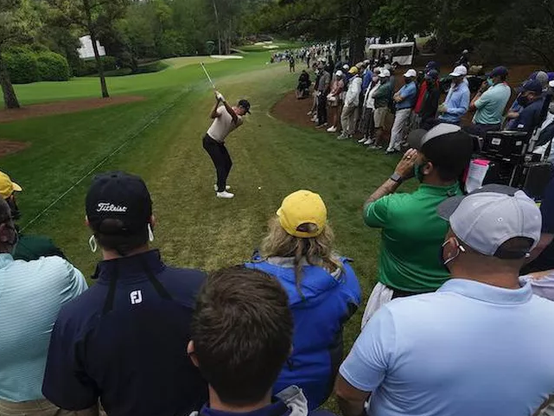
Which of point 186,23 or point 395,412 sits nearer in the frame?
point 395,412

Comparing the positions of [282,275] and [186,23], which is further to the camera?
[186,23]

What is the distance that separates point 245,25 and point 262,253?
1346 centimetres

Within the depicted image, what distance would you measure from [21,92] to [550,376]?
32.9m

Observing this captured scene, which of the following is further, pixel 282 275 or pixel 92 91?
pixel 92 91

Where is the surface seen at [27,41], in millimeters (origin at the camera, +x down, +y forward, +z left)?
(-4952, 10910, 7461)

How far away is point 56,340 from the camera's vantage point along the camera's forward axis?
67.8 inches

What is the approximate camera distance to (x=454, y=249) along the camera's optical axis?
172 cm

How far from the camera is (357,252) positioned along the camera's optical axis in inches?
220

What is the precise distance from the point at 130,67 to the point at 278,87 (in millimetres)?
35431

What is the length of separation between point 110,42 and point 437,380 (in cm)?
5672

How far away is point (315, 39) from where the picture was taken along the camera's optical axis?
17.8 m

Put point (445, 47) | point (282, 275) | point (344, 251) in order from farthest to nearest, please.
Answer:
point (445, 47)
point (344, 251)
point (282, 275)

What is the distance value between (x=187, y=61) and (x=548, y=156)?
2065 inches

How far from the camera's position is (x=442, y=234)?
2575 mm

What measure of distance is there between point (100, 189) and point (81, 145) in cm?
1101

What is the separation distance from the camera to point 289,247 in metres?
2.28

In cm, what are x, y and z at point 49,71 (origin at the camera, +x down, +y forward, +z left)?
(-1443, 3887, 2404)

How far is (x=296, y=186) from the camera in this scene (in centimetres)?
791

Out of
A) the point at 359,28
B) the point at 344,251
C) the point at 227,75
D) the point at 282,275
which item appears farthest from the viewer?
the point at 227,75

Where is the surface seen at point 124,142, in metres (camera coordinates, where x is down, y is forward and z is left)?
(-2.02, 11.46, 4.67)

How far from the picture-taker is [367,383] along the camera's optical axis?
169 cm

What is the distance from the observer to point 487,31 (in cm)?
2111
